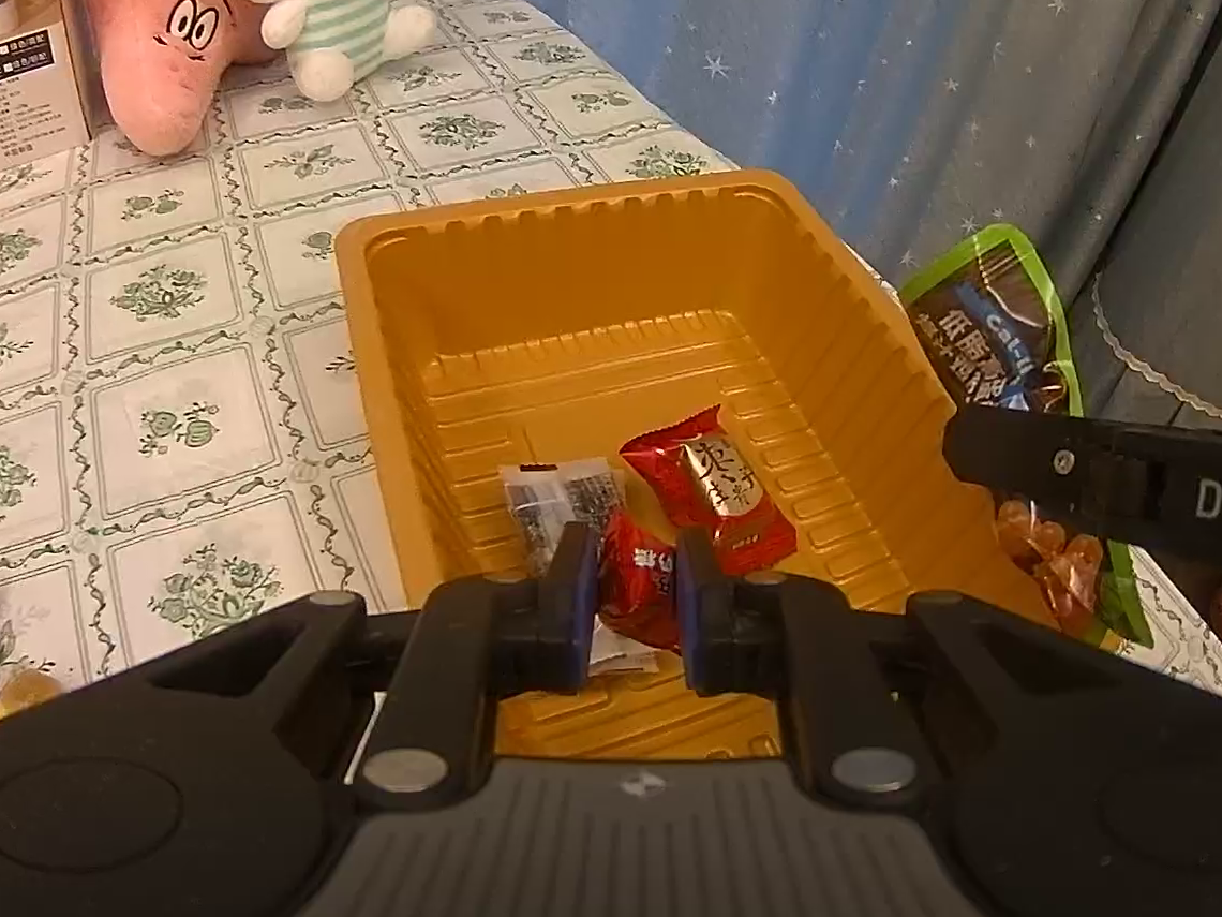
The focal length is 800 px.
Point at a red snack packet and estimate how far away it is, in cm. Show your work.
Location: (700, 474)
Endpoints: (672, 521), (754, 471)
Apparent span = √((754 - 672)² + (521 - 471)²) = 96 px
Actual span ≈ 3.6 cm
Depth = focal length × actual span / apparent span = 800 × 3.6 / 96 = 30.0 cm
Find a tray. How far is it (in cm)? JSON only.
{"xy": [556, 324], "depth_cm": 37.6}
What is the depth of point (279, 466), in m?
0.305
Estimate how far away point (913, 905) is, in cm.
4.4
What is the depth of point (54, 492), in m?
0.272
